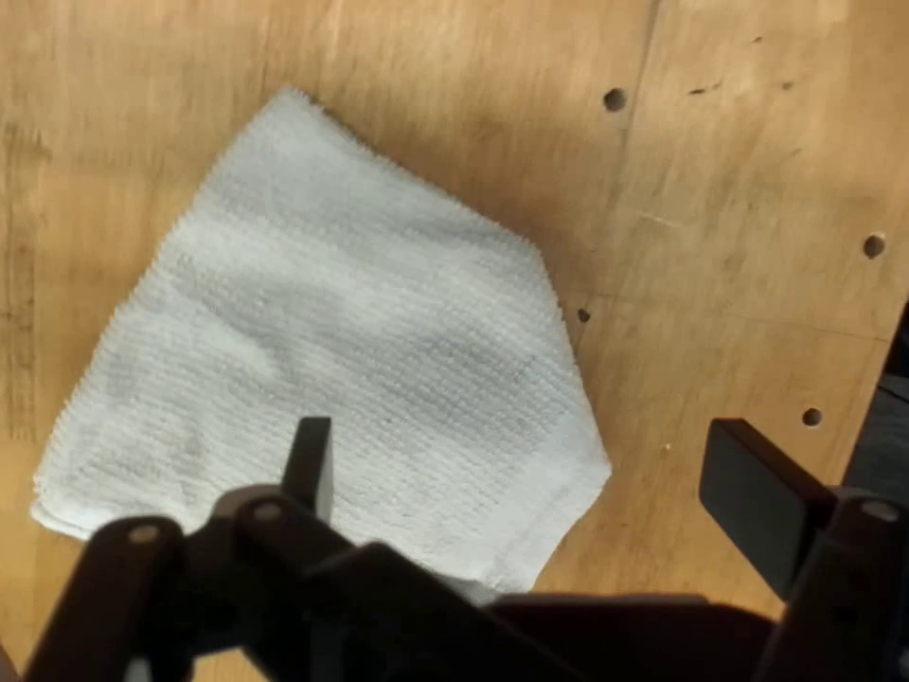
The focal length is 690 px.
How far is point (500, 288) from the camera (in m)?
0.284
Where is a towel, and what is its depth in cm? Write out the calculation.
Location: (349, 314)
Endpoints: (136, 285), (549, 557)
Apparent size = √((549 - 136)² + (557 - 285)²) = 495 px
Actual size ≈ 21.8 cm
Depth = focal length × actual size / apparent size = 690 × 21.8 / 495 = 30.4 cm
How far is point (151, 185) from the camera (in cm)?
28.4
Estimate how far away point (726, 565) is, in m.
0.342
